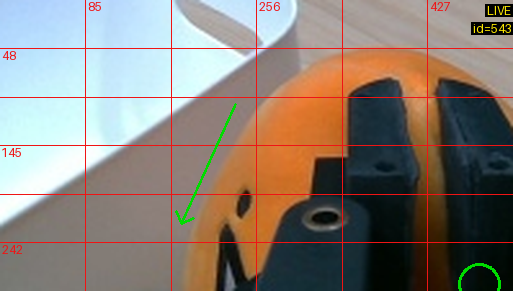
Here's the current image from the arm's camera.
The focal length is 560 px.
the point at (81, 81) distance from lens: 386 mm
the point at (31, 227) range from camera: 193 mm
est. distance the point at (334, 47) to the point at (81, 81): 193 mm
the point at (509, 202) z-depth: 72 mm
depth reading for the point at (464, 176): 76 mm
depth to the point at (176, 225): 246 mm
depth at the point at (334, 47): 459 mm
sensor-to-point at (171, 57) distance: 373 mm
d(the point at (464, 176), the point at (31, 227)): 153 mm
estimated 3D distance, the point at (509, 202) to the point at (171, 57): 320 mm
